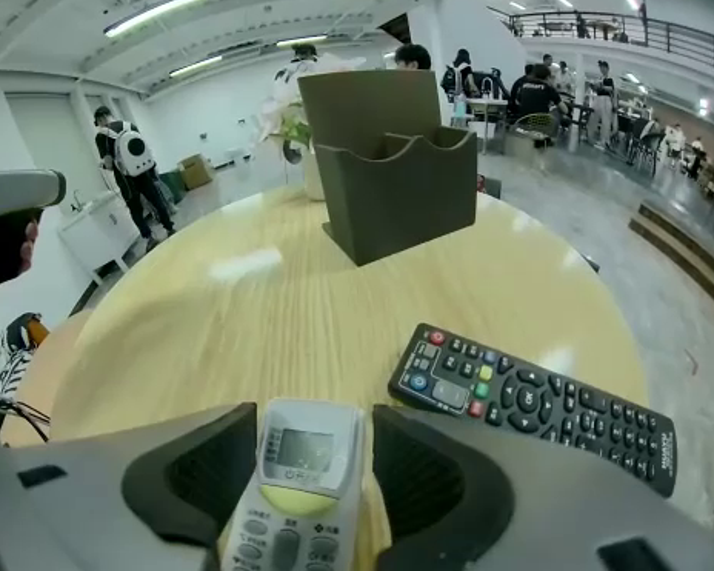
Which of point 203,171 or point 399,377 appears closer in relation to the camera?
point 399,377

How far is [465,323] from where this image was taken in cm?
16.6

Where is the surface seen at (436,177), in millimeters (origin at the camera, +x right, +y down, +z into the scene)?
(77, -101, 211)

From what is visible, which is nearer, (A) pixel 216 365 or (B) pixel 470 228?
(A) pixel 216 365

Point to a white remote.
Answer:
(291, 524)

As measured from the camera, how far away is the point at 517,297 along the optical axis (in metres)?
0.181

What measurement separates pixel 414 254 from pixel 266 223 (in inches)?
8.14

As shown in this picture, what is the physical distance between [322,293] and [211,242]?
20.9 centimetres

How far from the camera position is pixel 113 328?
0.171m

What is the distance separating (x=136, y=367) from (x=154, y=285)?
127 millimetres

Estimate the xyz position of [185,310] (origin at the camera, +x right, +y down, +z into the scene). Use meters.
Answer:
(-0.167, 0.024, 0.189)

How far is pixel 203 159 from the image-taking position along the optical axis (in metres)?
3.960

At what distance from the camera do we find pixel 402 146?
206mm

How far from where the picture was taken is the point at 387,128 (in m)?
0.216

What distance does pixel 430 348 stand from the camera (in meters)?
0.129

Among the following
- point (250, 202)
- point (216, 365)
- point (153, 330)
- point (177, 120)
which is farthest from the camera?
point (177, 120)

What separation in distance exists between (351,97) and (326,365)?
232 mm

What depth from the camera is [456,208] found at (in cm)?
24.1
